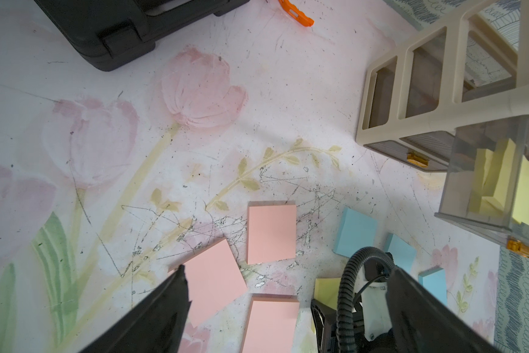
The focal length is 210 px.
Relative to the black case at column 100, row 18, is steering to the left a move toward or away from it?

Toward.

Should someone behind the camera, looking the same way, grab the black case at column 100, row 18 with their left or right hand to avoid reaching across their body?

Left.

